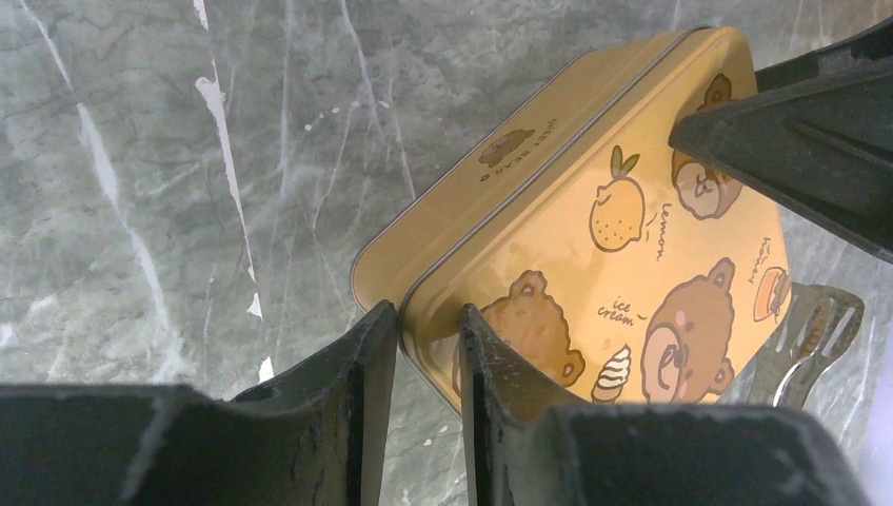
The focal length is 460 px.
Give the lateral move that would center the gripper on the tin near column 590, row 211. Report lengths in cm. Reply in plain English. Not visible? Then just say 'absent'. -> 5.8 cm right, approximately.
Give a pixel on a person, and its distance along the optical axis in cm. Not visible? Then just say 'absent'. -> absent
